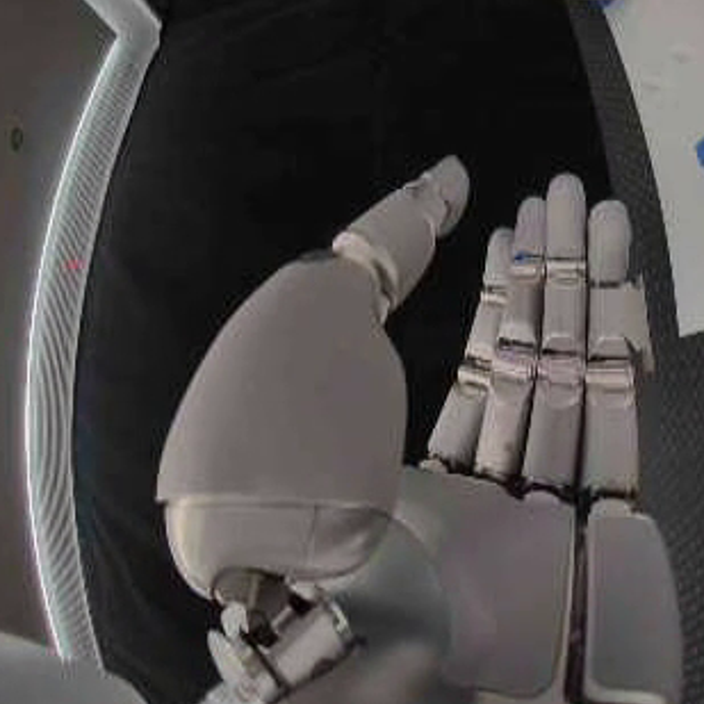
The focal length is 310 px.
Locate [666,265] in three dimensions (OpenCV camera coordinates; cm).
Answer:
(24.0, -4.5, 15.5)

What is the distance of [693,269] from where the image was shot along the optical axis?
12.1 cm

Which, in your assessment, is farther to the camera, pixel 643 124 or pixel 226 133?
pixel 226 133

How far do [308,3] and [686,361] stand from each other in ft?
4.30

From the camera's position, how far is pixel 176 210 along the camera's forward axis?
3.018 ft

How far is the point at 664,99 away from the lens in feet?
0.39

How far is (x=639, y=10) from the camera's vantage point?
0.369 ft

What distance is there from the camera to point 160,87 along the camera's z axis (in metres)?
1.13

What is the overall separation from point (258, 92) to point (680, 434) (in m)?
1.19

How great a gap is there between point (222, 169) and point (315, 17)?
537 mm

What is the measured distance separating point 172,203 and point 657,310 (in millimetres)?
1220

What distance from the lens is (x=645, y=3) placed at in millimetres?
101

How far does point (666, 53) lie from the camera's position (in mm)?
100

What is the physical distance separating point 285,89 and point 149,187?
62.1 cm

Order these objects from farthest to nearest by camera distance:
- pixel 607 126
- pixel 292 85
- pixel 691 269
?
1. pixel 292 85
2. pixel 607 126
3. pixel 691 269

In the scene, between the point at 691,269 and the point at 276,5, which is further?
the point at 276,5

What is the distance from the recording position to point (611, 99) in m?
0.20

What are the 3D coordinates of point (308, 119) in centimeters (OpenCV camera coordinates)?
(-13.8, -50.7, 76.7)

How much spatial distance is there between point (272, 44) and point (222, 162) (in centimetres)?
41.0

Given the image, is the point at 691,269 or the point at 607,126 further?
the point at 607,126

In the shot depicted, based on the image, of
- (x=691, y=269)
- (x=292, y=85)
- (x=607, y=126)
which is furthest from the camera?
(x=292, y=85)

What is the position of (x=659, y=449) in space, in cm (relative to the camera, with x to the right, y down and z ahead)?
(24.1, 7.7, 16.9)

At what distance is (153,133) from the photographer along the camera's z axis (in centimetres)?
107.8
